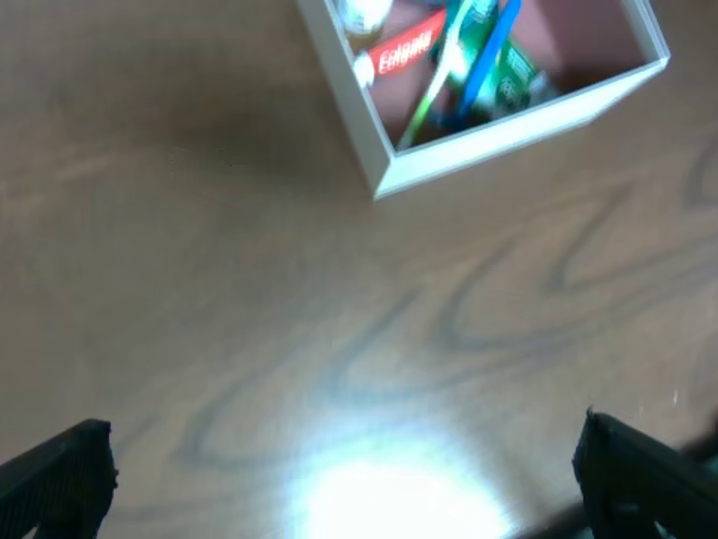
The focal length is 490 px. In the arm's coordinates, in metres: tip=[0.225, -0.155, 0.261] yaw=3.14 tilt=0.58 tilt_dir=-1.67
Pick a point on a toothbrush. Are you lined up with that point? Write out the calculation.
Toothbrush: at (443, 68)
Where the gripper would land: (310, 359)
Error right in the image ≈ 0.095 m
Error up in the image ≈ 0.215 m
Image right, in the arm's axes = (cos(yaw), sin(yaw)) = (cos(3.14), sin(3.14)) = (-1.000, 0.002)
Image up, in the arm's axes = (-sin(yaw), cos(yaw)) = (-0.002, -1.000)
Move = error right × image right + error up × image up = 0.095 × (-1.000, 0.002) + 0.215 × (-0.002, -1.000) = (-0.095, -0.215) m
Target = tip + move = (0.225, -0.155) + (-0.095, -0.215) = (0.130, -0.370) m
Length of the move = √((-0.095)² + (-0.215)²) = 0.235 m
Lined up (within 0.02 m)? 0.235 ≥ 0.02, so no
